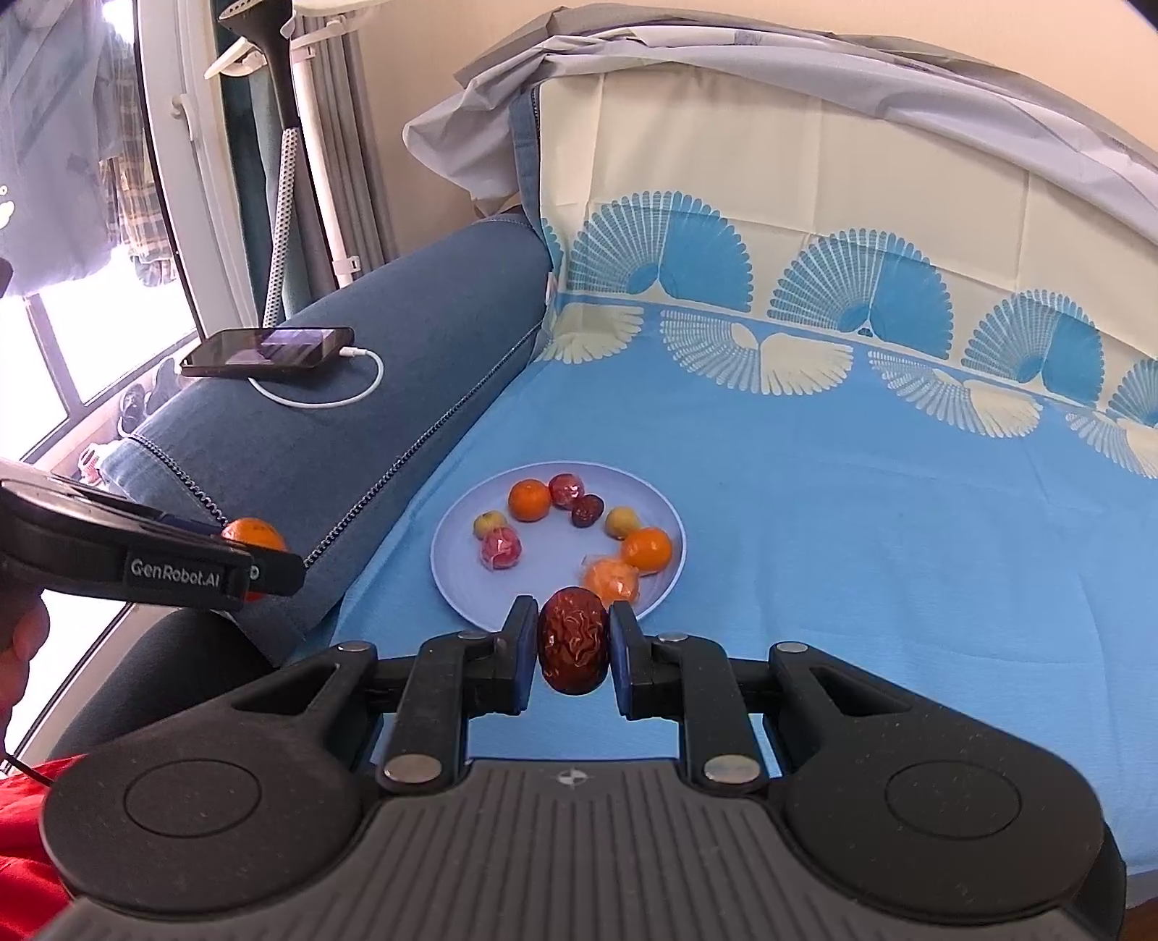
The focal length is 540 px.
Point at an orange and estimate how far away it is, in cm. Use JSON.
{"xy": [645, 547], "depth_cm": 40.8}
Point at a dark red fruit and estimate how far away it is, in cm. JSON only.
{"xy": [588, 507], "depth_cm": 46.4}
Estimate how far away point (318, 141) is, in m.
0.70
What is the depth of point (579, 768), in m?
0.06
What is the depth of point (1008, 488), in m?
0.46
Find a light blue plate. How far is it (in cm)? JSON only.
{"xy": [556, 547], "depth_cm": 45.1}
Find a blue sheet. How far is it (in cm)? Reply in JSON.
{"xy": [983, 573], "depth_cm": 38.1}
